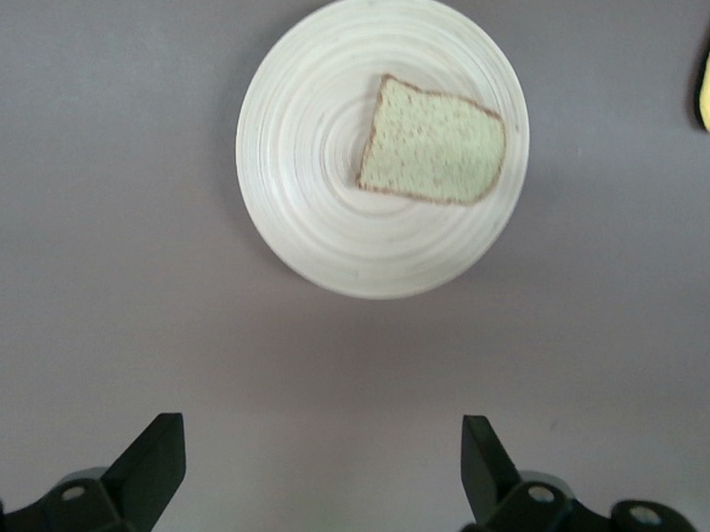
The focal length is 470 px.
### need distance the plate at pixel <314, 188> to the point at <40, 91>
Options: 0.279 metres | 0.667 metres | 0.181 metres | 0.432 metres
0.279 metres

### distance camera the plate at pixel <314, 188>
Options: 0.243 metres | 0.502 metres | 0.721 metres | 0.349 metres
0.502 metres

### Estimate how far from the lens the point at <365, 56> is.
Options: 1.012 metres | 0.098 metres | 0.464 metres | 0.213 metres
0.464 metres

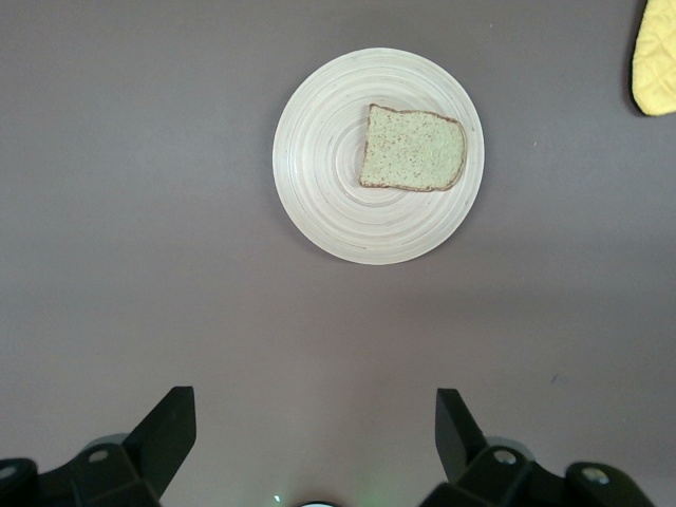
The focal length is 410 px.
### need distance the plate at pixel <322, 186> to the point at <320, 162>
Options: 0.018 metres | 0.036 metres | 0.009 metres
0.036 metres

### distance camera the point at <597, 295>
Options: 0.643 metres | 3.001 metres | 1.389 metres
0.643 metres

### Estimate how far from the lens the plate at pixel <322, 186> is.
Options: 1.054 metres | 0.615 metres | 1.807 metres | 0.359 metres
0.615 metres

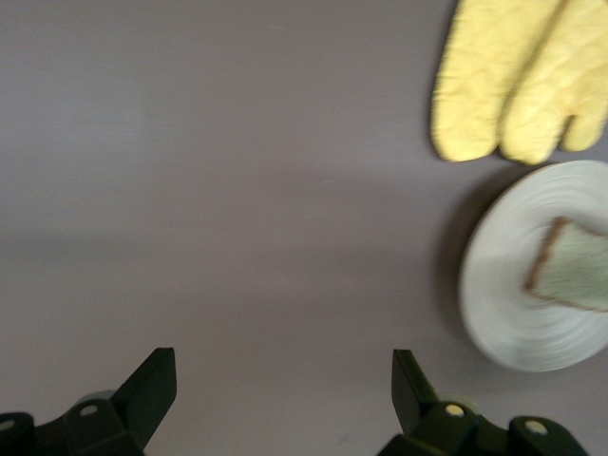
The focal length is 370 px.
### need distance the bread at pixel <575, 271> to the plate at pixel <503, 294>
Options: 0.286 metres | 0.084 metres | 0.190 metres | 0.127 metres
0.127 metres

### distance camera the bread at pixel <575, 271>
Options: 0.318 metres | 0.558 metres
0.558 metres

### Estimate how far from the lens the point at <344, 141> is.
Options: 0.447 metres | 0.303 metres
0.447 metres

